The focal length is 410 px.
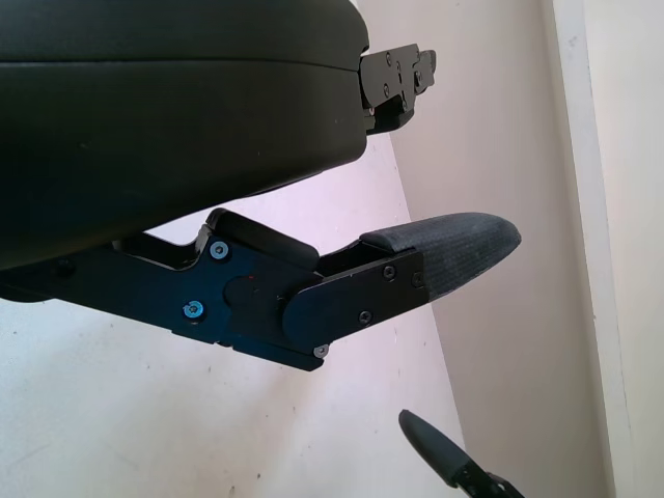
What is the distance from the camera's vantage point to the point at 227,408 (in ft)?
0.85

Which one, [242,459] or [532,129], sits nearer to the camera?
[242,459]

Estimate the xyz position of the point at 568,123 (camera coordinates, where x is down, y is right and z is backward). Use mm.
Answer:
(-165, 322, -548)

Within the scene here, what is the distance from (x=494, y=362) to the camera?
2.368 feet

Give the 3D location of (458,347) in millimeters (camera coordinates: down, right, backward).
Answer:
(184, 230, -734)

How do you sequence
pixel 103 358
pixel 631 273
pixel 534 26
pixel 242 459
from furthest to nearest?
pixel 631 273 → pixel 534 26 → pixel 242 459 → pixel 103 358

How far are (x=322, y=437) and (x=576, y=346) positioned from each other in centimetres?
51.7

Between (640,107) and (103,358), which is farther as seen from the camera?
(640,107)

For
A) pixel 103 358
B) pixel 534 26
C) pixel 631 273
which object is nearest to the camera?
pixel 103 358

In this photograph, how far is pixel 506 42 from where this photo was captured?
53.8cm

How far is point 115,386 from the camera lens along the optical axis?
0.20 meters

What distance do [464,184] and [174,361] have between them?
523 millimetres

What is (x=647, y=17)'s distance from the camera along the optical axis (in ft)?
1.90

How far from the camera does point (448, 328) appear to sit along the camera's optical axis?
0.73 meters

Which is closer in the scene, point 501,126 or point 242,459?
point 242,459

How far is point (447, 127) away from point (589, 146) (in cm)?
19.3

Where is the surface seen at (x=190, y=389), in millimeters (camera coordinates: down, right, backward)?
(84, -82, -235)

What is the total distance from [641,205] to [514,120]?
286mm

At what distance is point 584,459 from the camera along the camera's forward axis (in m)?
0.73

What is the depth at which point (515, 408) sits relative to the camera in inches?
29.09

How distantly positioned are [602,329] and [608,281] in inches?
3.21

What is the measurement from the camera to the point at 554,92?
1.772 ft

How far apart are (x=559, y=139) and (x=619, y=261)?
0.952ft
